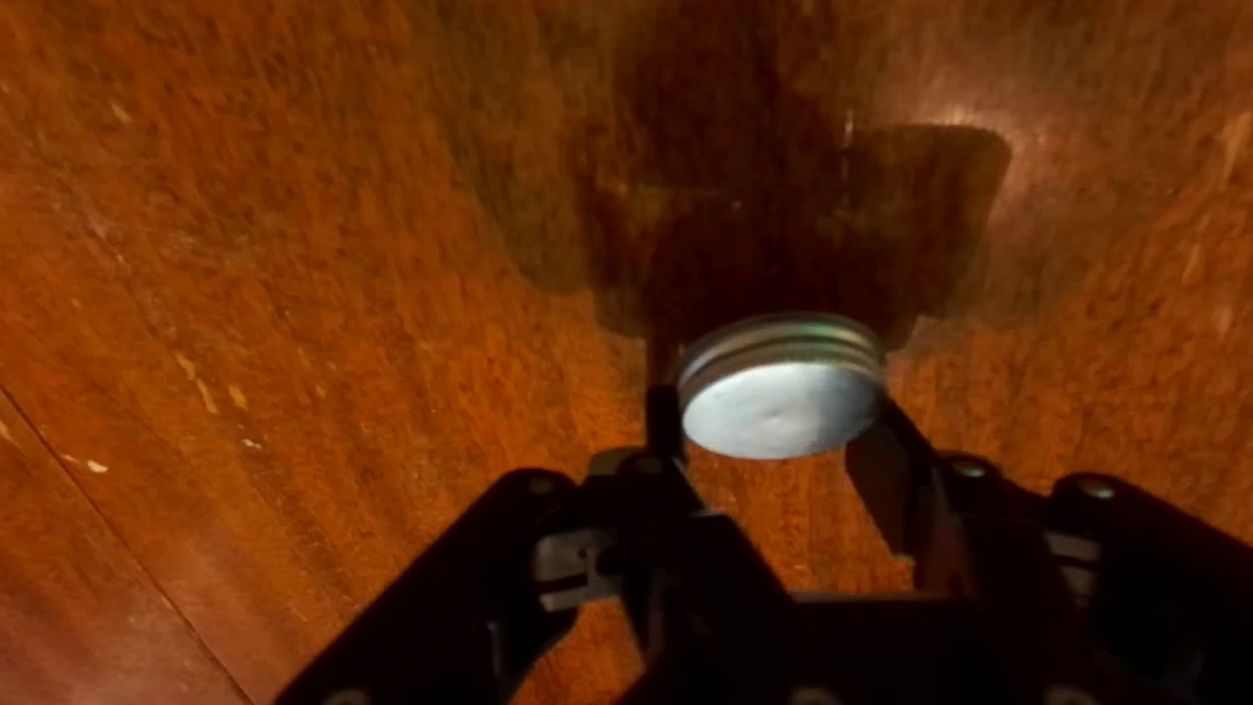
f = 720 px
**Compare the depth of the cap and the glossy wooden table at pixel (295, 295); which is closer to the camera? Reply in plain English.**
Looking at the cap and the glossy wooden table, the camera sits closer to the cap.

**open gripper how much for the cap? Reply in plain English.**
The cap is roughly 40 millimeters across.

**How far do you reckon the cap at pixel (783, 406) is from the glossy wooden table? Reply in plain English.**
The real-world distance between the cap and the glossy wooden table is approximately 114 millimeters.

